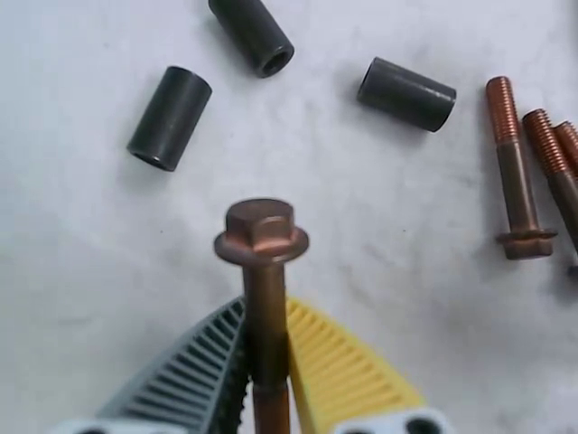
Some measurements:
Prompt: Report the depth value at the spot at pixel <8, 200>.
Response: roughly 14.9 cm

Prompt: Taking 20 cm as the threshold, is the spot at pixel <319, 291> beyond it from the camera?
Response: no

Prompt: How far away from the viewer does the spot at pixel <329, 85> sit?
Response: roughly 17.0 cm

